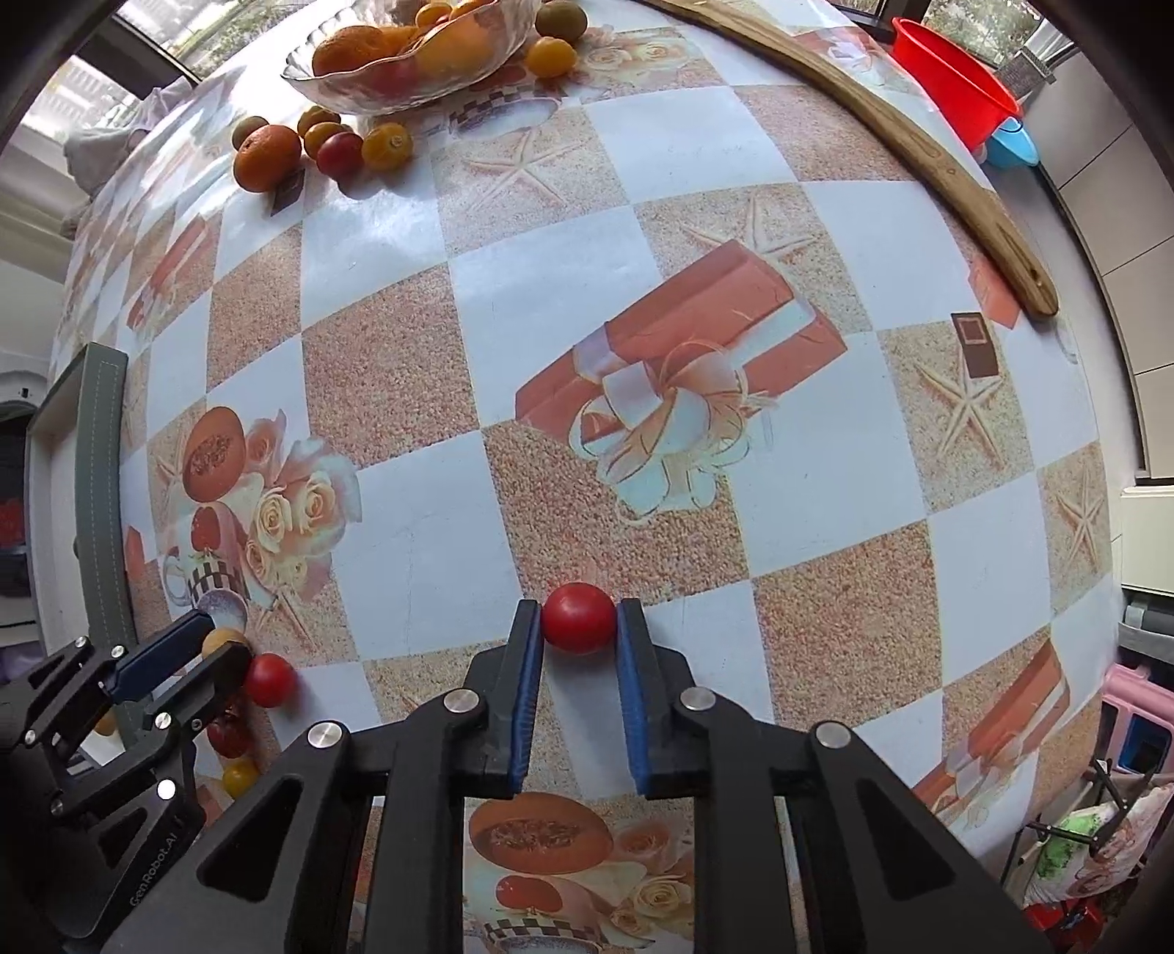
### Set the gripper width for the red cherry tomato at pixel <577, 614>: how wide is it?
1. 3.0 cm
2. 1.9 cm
2. 1.9 cm

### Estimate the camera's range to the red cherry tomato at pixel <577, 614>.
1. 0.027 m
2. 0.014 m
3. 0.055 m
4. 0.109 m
4. 0.109 m

